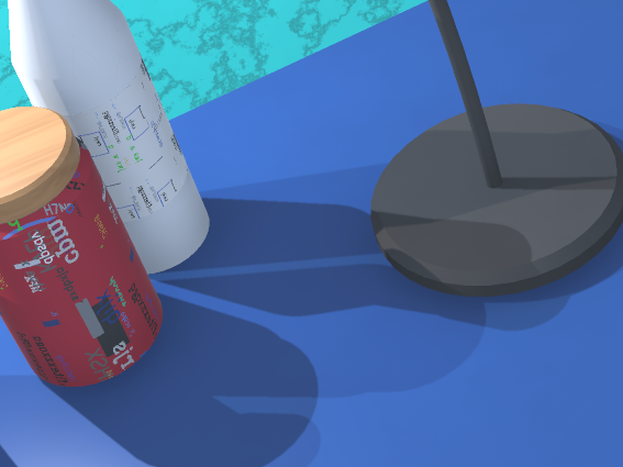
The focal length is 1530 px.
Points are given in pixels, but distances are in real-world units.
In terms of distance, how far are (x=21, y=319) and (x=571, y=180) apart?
27.9 cm

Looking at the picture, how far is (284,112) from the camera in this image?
0.89 meters

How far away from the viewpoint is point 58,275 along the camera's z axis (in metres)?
0.71

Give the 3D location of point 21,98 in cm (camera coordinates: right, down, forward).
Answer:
(-21.7, -10.1, 113.4)

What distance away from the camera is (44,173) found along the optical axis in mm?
687

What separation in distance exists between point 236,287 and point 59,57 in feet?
0.51

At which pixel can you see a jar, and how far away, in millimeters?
(48, 245), 701 millimeters

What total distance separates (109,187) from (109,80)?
64 mm

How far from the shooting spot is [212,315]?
0.79m

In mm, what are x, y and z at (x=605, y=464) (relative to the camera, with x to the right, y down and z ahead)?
(126, 99, 660)

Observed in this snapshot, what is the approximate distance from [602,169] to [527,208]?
4.3 centimetres

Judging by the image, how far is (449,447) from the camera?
688mm

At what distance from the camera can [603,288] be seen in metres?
0.73

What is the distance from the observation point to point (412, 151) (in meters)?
0.81

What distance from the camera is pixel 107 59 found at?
2.398 ft
